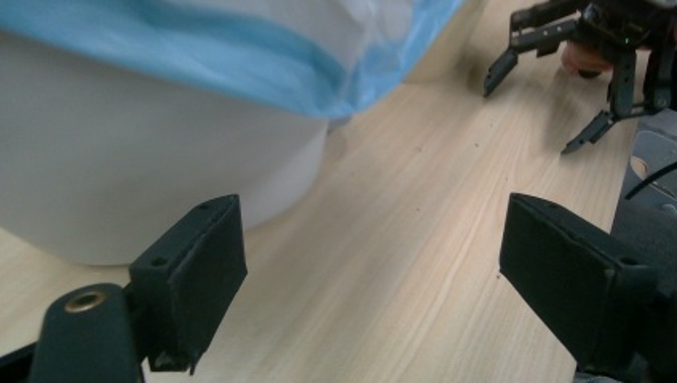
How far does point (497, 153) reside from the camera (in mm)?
284

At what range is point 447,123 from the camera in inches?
11.70

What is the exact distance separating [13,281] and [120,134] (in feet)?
0.461

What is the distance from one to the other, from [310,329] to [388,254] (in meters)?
0.068

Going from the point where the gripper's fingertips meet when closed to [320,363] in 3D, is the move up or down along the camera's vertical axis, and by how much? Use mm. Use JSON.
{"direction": "down", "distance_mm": 85}

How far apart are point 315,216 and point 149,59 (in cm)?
16.2

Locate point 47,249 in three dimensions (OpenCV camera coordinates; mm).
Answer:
(-149, 30, 175)

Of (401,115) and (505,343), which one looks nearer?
(505,343)

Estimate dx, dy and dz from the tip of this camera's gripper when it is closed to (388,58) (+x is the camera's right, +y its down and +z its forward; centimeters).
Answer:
(0.9, -5.6, 1.2)

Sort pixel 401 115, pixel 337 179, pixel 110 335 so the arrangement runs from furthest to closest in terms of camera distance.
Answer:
pixel 401 115
pixel 337 179
pixel 110 335

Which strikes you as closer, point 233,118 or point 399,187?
point 233,118

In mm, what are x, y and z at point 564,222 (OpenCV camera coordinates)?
(50, 7, 77)

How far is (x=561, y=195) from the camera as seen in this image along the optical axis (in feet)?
0.879

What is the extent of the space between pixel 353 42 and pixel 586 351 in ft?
0.298

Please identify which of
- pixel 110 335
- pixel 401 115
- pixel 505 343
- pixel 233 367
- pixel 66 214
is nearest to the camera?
pixel 110 335

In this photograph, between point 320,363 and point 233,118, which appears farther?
point 320,363

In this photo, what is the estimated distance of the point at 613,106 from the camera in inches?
10.46

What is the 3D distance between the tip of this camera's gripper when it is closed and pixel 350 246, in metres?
0.115

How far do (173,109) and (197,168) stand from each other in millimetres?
36

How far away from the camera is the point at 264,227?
0.739ft

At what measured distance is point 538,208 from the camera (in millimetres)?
84

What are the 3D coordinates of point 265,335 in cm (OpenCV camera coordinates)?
(-4.0, 7.9, 19.0)

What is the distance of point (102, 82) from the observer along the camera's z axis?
0.102 m

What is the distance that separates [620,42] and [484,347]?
9.77 inches

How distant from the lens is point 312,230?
8.98 inches

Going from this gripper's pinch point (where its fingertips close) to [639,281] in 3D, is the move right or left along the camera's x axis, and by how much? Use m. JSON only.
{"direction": "right", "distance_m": 0.043}

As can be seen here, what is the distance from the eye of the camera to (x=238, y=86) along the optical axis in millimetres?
94
